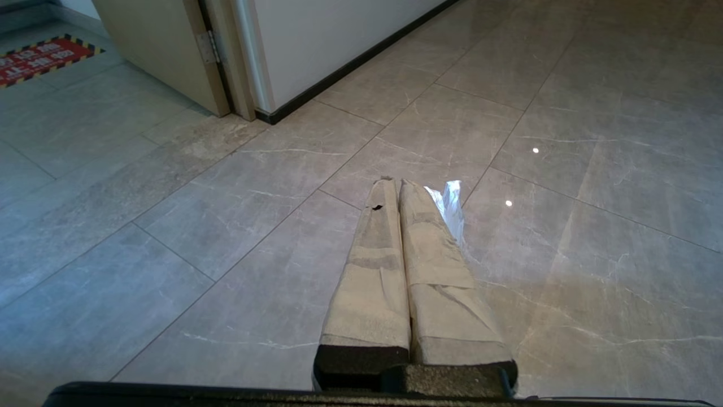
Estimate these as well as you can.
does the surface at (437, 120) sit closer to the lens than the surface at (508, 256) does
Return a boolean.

False

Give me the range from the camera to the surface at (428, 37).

Approximately 1.97 metres.

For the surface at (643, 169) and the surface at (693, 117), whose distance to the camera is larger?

The surface at (693, 117).

